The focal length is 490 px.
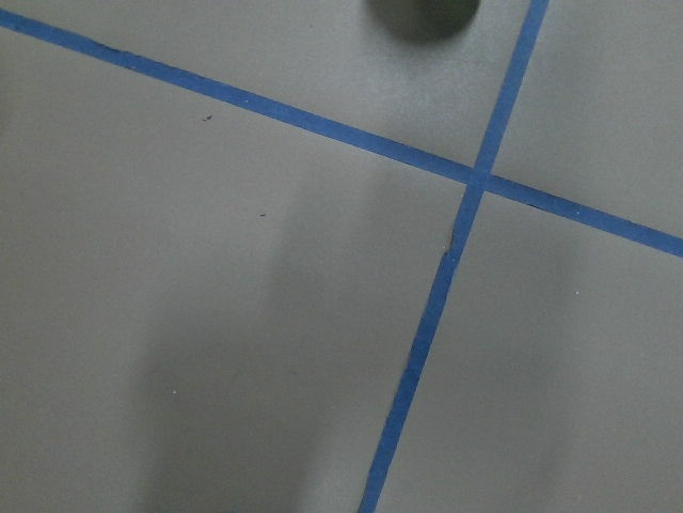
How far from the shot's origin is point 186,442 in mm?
281

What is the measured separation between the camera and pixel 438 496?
276 millimetres

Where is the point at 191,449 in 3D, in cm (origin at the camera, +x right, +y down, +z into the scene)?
(-8.6, 11.1, 28.1)

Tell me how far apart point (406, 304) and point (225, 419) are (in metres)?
0.12

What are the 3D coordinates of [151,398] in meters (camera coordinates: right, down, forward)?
(-0.110, 0.082, 0.283)

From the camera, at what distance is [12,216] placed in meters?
0.29

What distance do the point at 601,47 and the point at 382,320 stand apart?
0.20 m

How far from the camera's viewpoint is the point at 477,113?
285 mm

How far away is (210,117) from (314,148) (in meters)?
0.06

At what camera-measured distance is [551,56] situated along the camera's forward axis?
0.28m

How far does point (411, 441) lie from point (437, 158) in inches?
6.36

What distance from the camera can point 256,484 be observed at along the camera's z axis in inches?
10.99

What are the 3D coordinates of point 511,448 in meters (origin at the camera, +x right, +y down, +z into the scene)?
(0.095, 0.108, 0.276)

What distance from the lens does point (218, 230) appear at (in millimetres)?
286

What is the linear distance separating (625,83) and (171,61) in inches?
10.41

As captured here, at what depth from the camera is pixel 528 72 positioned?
11.22 inches

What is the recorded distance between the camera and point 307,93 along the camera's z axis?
28.8 centimetres

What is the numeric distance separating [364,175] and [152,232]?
12.7 centimetres
